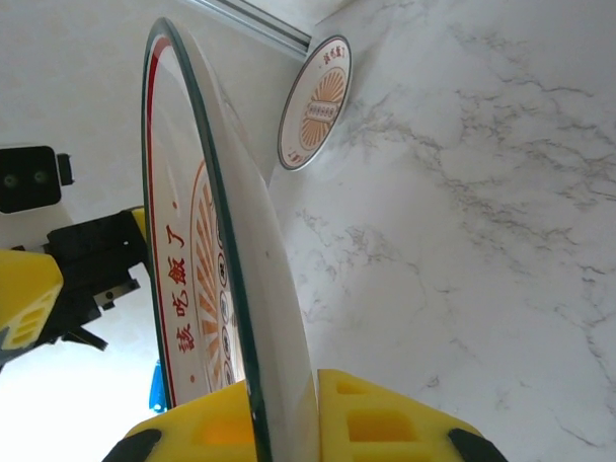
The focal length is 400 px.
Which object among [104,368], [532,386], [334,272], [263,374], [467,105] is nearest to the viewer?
[263,374]

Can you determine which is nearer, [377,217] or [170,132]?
[170,132]

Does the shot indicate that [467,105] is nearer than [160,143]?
No

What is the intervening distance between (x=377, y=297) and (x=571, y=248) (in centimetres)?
18.1

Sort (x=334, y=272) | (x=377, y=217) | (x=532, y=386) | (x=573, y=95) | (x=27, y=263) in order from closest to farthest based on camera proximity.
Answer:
(x=27, y=263)
(x=532, y=386)
(x=573, y=95)
(x=377, y=217)
(x=334, y=272)

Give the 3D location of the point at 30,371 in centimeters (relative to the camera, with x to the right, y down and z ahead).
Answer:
(-45.8, 23.2, 64.5)

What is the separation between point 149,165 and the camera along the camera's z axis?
0.179m

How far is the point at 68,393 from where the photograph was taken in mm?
679

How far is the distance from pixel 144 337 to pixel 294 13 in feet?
2.081

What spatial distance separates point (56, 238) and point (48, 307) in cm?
8.5

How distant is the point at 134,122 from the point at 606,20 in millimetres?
635

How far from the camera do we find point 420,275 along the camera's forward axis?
1.130ft

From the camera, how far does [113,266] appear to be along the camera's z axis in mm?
293

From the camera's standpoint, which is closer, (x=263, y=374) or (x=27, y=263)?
(x=263, y=374)

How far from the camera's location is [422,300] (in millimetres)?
335

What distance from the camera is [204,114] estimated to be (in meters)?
0.067

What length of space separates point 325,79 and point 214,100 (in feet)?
1.859

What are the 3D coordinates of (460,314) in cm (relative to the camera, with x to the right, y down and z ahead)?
(11.5, 6.3, 30.0)

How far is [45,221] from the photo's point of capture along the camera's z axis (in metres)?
0.271

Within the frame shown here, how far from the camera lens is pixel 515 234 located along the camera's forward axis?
10.92 inches

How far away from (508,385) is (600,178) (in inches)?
5.48

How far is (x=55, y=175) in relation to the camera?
272 mm

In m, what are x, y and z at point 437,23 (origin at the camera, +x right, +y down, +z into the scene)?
(0.132, -0.211, 0.407)
